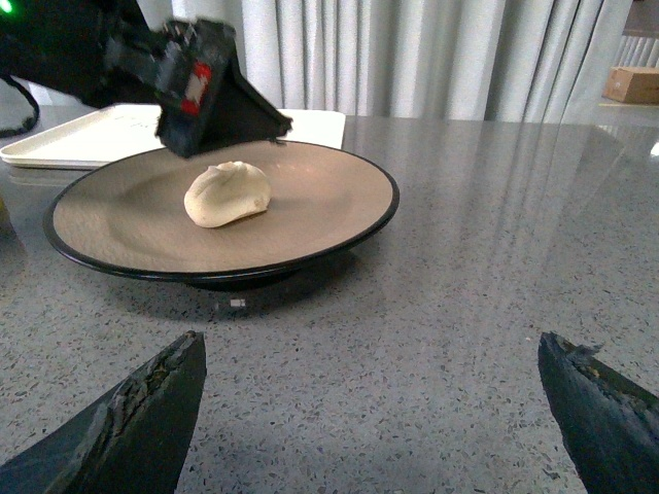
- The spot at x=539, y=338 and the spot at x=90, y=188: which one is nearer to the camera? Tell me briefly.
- The spot at x=539, y=338 is in front.
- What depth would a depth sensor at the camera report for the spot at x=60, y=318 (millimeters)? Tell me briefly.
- It's roughly 234 mm from the lens.
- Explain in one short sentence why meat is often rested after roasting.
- Resting helps the meat keep more of its juices when it is cut.
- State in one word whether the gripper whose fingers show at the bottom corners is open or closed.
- Open
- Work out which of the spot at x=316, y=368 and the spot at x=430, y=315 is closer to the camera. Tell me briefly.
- The spot at x=316, y=368 is closest.
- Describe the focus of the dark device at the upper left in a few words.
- Blurry and out of focus
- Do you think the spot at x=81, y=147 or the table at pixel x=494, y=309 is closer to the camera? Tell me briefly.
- Going with the table at pixel x=494, y=309.
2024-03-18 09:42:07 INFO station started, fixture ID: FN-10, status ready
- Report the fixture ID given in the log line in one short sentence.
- The fixture ID is FN-10.
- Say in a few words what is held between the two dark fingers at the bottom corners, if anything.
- Nothing
